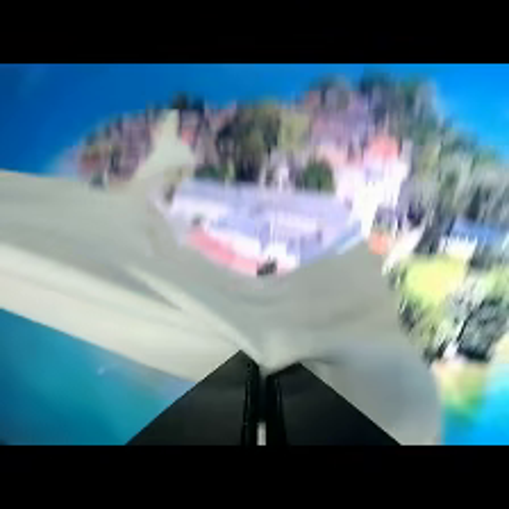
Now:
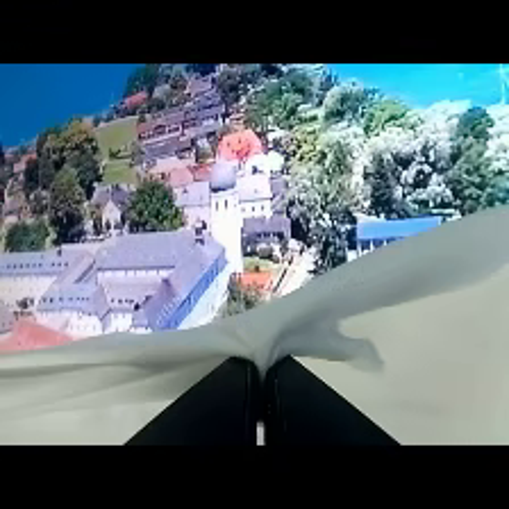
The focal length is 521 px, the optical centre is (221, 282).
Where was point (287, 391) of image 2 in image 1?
on the gripper
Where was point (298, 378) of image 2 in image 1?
on the gripper
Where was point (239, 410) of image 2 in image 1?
on the gripper
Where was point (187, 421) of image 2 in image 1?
on the gripper
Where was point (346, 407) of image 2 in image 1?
on the gripper
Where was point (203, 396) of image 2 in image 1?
on the gripper
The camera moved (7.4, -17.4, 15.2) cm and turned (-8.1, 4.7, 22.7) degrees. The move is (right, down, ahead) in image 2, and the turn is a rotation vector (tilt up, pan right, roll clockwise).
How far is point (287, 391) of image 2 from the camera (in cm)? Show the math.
In image 1: it moves with the camera, so can't triangulate
Depth ≈ 12.7 cm
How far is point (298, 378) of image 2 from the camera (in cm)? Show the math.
In image 1: it moves with the camera, so can't triangulate
Depth ≈ 13.5 cm
